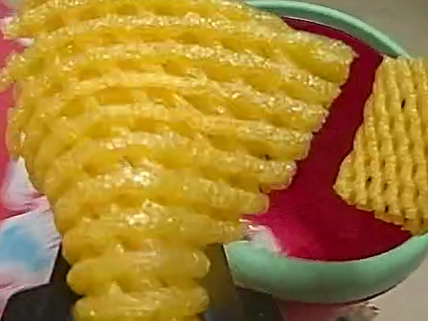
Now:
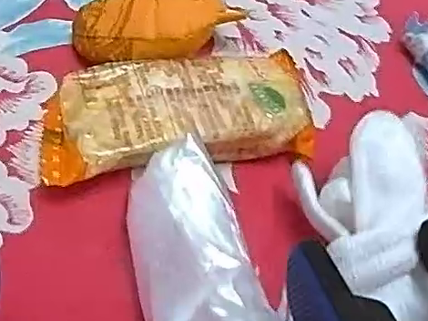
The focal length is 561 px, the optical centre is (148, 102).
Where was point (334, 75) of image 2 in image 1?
out of view
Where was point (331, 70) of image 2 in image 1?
out of view
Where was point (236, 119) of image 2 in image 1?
out of view
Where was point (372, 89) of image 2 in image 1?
out of view
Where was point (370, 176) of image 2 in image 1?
out of view
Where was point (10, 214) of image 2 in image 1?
out of view
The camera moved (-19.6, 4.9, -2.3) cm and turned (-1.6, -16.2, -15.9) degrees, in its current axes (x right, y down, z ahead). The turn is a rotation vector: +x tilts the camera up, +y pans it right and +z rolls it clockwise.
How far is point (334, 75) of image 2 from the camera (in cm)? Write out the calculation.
In image 1: out of view, so can't triangulate
Estimated depth ≈ 25.0 cm
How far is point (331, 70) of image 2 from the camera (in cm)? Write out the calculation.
In image 1: out of view, so can't triangulate
Estimated depth ≈ 25.2 cm
